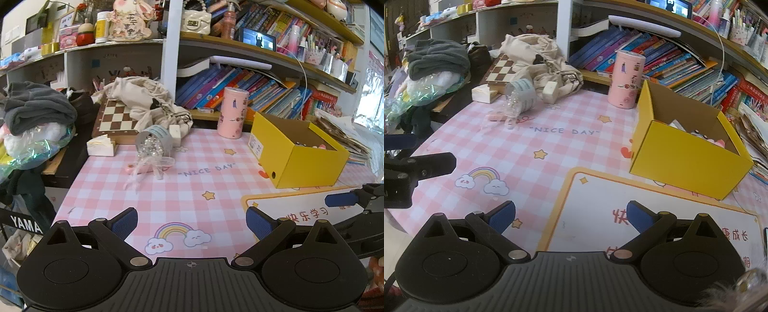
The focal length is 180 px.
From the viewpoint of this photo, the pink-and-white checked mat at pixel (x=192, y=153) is 19 in away.
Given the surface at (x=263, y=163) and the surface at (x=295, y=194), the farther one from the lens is the surface at (x=263, y=163).
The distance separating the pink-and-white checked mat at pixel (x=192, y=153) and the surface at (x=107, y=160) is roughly 9 in.
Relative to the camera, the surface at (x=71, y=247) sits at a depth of 2 in.
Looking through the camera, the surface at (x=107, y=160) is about 17 in away.
